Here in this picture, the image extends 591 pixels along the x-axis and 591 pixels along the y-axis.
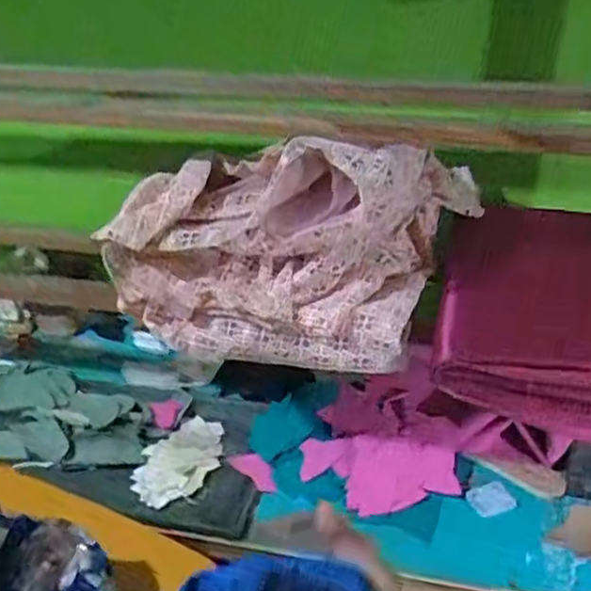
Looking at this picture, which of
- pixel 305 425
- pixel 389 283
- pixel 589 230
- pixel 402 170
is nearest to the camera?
pixel 402 170

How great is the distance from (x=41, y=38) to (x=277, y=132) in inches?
23.31

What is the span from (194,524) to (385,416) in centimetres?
29.8

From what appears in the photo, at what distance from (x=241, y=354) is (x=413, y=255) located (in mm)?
260

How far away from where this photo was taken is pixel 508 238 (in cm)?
87.5

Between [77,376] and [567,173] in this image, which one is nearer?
[567,173]

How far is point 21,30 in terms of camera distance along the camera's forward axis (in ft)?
3.69

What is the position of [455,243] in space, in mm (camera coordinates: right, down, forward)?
(205, -67, 903)

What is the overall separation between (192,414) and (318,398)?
0.18m

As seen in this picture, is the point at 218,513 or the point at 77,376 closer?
the point at 218,513

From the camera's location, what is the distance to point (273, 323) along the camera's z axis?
2.303 ft

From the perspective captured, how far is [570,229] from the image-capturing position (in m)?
0.86

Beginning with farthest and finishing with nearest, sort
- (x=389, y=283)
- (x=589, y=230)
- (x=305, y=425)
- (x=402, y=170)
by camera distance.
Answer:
(x=305, y=425)
(x=589, y=230)
(x=389, y=283)
(x=402, y=170)

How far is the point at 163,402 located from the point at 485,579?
497 mm

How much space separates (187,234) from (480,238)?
1.315 ft

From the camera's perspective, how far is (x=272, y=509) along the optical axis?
2.949ft

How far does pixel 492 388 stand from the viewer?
2.201 ft

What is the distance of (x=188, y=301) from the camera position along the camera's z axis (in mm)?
738

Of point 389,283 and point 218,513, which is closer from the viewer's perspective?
point 389,283

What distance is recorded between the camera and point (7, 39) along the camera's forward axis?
115.3cm

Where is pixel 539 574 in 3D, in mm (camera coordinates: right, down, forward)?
(277, 317, 793)

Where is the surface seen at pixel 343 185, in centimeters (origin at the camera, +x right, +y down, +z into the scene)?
(4.4, -10.0, 64.5)

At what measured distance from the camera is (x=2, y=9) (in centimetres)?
109.3
